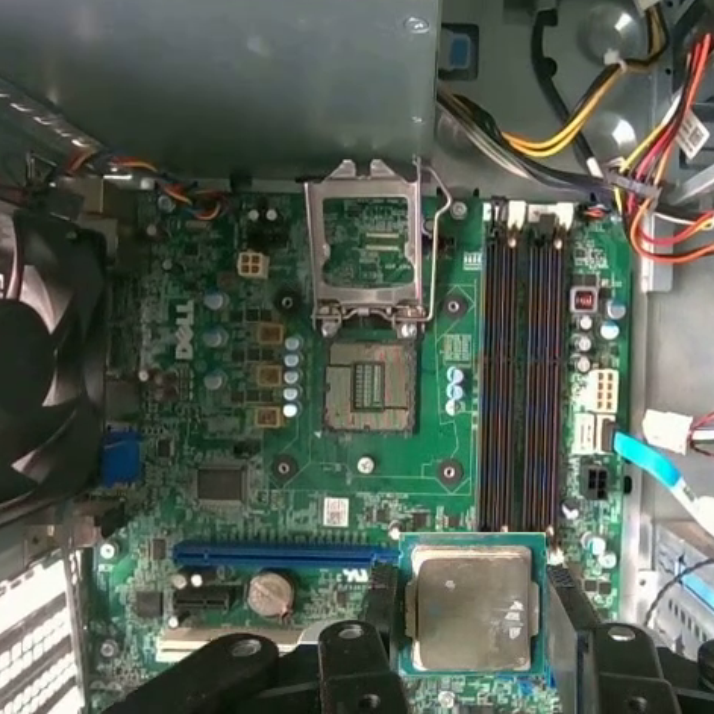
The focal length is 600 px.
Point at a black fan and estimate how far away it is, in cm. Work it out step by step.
Position in the image: (23, 349)
Endpoints: (25, 209), (25, 513)
Span in pixels = 513 − 209 = 304 px
Actual span ≈ 9.2 cm
Depth = focal length × actual span / span in pixels = 600 × 9.2 / 304 = 18.2 cm
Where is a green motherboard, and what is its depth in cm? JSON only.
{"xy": [285, 434], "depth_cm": 27.0}
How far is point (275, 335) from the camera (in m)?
0.265
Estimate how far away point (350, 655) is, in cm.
10.0
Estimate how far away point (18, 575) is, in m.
0.224
